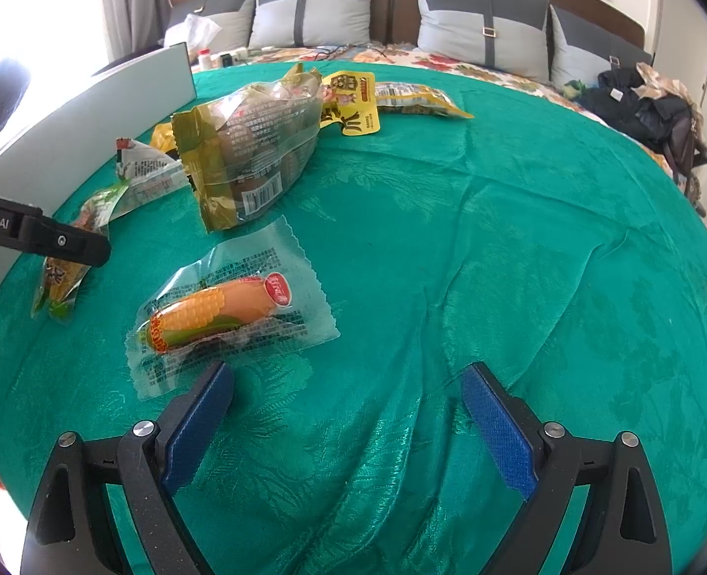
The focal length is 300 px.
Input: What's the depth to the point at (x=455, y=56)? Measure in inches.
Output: 34.0 in
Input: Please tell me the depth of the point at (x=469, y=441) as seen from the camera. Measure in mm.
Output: 99 mm
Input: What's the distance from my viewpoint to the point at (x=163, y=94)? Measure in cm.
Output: 29.3 cm
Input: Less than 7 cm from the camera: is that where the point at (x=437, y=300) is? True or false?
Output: False
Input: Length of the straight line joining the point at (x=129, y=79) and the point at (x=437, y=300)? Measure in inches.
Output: 16.2 in
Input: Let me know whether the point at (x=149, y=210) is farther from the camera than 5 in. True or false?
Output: True
